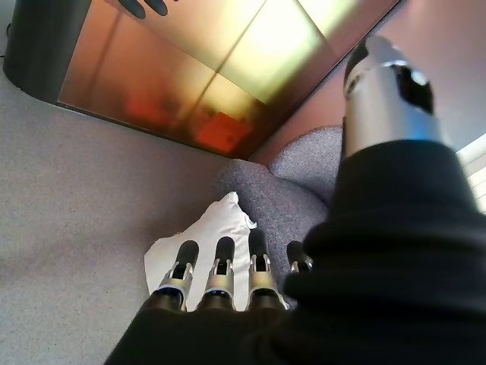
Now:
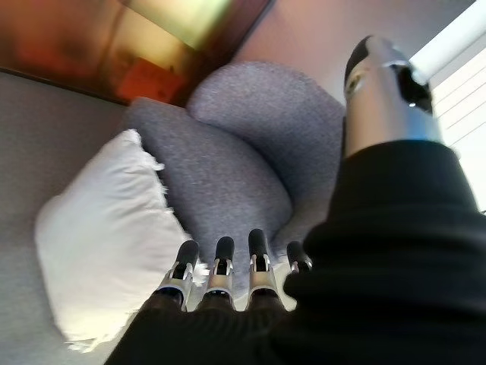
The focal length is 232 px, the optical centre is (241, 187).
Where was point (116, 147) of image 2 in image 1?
[223, 208]
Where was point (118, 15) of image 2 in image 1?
[210, 80]
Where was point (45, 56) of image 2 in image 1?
[148, 112]
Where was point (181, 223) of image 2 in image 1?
hidden
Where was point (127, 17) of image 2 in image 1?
[216, 81]
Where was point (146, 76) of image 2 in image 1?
[221, 126]
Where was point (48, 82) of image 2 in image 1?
[146, 131]
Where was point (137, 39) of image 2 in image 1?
[221, 97]
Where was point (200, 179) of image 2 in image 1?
[289, 240]
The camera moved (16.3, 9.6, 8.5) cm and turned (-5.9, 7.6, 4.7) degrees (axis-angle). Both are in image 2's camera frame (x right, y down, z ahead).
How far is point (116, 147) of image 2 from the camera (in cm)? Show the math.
Match in image 1: (223, 208)
Lens distortion: small
With the camera's turn undone = (223, 208) rotated by (5.9, -7.6, -4.7) degrees = (193, 187)
Parallax in x = 193 − 116 = 77 px
Pixels from centre = 193 − 241 = -48 px
Depth = (focal length × move right − pixels from centre × move ahead) ÷ parallax = (232 × 16.3 − (-48) × 8.5) ÷ 77 = (3781.6 − (-408)) ÷ 77 = 4189.6 ÷ 77 = 54.4 cm
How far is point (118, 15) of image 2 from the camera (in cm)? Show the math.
Match in image 1: (210, 80)
Lens distortion: small
With the camera's turn undone = (210, 80) rotated by (5.9, -7.6, -4.7) degrees = (165, 50)
Parallax in x = 165 − 118 = 47 px
Pixels from centre = 165 − 241 = -76 px
Depth = (focal length × move right − pixels from centre × move ahead) ÷ parallax = (232 × 16.3 − (-76) × 8.5) ÷ 47 = (3781.6 − (-646)) ÷ 47 = 4427.6 ÷ 47 = 94.2 cm
